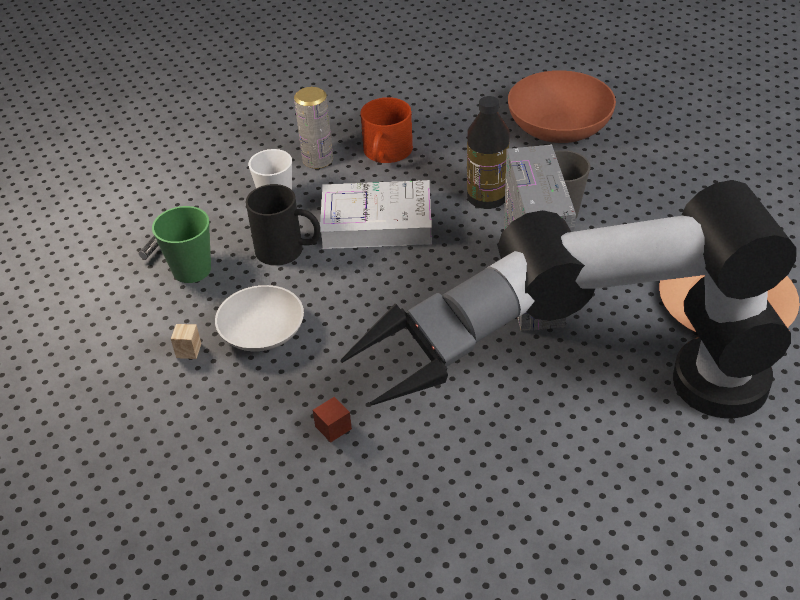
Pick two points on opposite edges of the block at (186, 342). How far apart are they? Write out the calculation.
True span ≈ 4.8 cm
Endpoints: (186, 324), (186, 358)
Apparent span = 358 − 324 = 34 px
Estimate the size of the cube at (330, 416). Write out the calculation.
True span ≈ 4.7 cm
Endpoints: (322, 404), (342, 434)
Apparent span = √((342 − 322)² + (434 − 404)²) = 36 px
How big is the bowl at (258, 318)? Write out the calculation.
True span ≈ 12.4 cm
Endpoints: (215, 318), (302, 318)
Apparent span = 302 − 215 = 87 px
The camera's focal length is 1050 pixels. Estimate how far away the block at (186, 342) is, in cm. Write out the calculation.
Distance = focal length × true span / apparent span = 1050 × 4.8 / 34 = 148.2 cm
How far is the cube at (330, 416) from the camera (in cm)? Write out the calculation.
Distance = focal length × true span / apparent span = 1050 × 4.7 / 36 = 137.1 cm
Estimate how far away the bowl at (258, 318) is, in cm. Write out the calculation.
Distance = focal length × true span / apparent span = 1050 × 12.4 / 87 = 149.7 cm
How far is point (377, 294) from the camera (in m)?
1.56
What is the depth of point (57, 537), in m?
1.28
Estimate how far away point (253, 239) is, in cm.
160.7
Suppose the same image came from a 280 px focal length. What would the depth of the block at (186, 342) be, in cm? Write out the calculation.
Distance = focal length × true span / apparent span = 280 × 4.8 / 34 = 39.5 cm
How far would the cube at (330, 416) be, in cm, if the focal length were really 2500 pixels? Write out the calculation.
Distance = focal length × true span / apparent span = 2500 × 4.7 / 36 = 326.4 cm
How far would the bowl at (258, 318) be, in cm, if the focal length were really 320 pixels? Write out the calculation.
Distance = focal length × true span / apparent span = 320 × 12.4 / 87 = 45.6 cm
